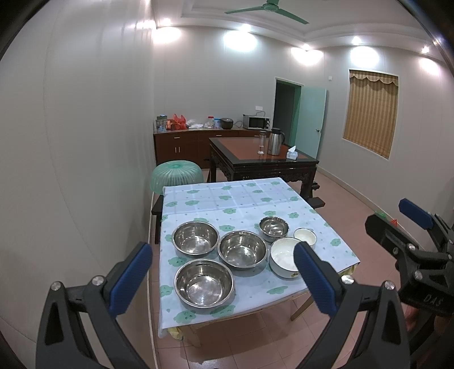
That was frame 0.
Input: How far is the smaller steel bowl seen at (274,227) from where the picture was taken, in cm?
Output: 72
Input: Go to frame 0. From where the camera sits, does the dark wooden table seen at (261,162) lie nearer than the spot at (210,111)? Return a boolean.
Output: true
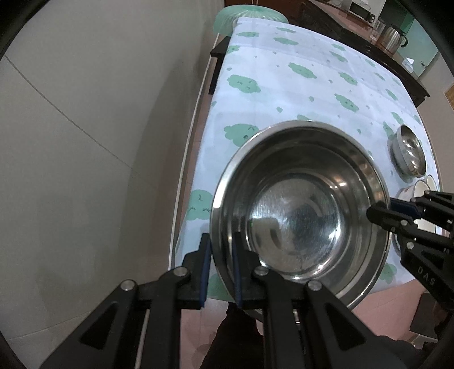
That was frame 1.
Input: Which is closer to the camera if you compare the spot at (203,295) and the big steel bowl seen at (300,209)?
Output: spot at (203,295)
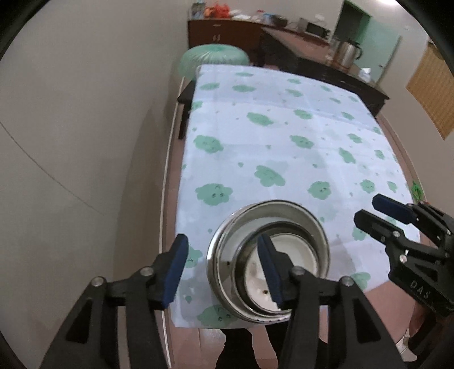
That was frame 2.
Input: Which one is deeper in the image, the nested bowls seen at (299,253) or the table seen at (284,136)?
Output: table
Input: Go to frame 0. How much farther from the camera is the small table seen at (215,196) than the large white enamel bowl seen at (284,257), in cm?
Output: 37
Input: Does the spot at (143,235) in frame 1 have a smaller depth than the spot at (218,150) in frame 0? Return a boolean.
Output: true
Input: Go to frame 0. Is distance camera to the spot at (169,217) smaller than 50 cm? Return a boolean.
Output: false
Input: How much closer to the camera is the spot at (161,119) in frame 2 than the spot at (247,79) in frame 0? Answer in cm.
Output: 206
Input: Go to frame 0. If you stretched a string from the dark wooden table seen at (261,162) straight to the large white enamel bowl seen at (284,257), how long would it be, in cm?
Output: 97
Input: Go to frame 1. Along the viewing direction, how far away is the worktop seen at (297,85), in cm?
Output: 28
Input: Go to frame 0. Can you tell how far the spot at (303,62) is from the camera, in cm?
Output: 304
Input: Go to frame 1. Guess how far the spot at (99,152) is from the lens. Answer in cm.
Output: 31
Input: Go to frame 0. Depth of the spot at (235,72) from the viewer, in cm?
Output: 289
